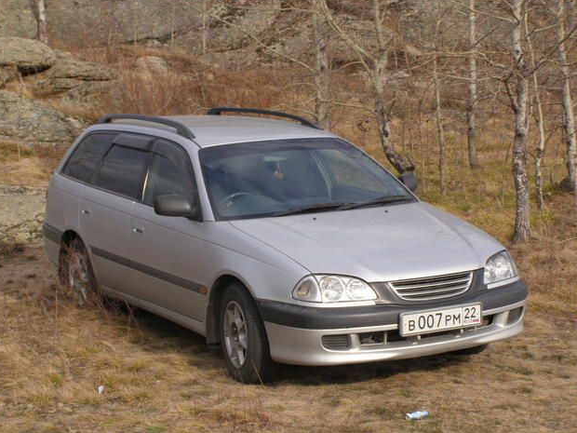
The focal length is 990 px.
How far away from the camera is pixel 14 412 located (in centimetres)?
543

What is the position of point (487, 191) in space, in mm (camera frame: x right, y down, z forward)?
(2813, -356, 14006)

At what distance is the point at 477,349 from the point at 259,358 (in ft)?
5.25

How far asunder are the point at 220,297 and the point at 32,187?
7351 mm

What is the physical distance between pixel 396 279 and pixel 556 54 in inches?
415

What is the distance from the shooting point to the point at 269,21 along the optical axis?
23490mm

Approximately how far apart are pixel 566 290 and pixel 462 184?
21.1 feet

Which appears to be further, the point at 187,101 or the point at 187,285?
the point at 187,101

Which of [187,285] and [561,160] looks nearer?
[187,285]

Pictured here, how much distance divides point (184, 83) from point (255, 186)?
1209 centimetres

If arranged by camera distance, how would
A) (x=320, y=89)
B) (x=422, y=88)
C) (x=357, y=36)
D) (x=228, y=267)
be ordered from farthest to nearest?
1. (x=422, y=88)
2. (x=357, y=36)
3. (x=320, y=89)
4. (x=228, y=267)

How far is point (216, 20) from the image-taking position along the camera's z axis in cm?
2433

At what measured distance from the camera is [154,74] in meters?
19.4

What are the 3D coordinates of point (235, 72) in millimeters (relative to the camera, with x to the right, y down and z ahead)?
(-1038, -2849, 19533)

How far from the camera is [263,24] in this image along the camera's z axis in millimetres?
23490

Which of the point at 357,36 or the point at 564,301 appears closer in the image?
the point at 564,301

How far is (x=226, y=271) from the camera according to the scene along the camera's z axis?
5909mm

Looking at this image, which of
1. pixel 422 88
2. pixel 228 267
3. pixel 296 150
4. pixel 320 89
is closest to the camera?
pixel 228 267

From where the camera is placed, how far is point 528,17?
12791 millimetres

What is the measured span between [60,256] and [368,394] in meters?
3.60

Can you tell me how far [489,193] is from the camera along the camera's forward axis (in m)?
13.9

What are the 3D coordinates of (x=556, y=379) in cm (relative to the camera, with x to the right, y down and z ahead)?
(160, 98, 592)

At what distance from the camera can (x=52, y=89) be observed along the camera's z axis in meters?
18.8
